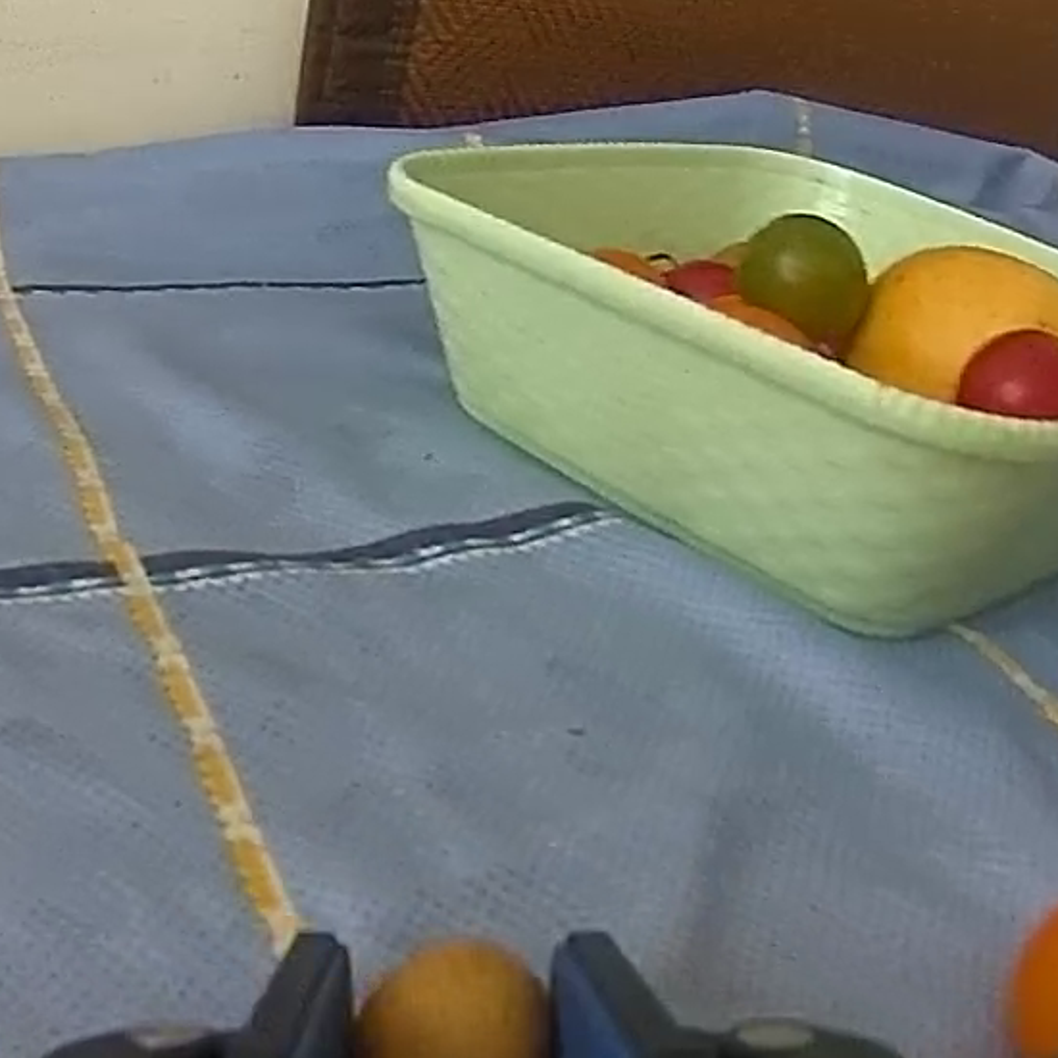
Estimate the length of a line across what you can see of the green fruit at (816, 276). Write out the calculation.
True size ≈ 2.7 cm
Endpoints: (751, 238), (865, 304)
Size in pixels = √((865 − 751)² + (304 − 238)²) = 132 px
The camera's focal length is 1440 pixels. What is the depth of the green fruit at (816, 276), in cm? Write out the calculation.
Distance from the camera = focal length × true size / size in pixels = 1440 × 2.7 / 132 = 29.5 cm
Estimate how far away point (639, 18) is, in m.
0.486
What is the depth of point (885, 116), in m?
0.552
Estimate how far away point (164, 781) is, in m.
0.199
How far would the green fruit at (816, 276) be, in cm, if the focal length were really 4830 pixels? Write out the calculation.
Distance from the camera = focal length × true size / size in pixels = 4830 × 2.7 / 132 = 98.8 cm
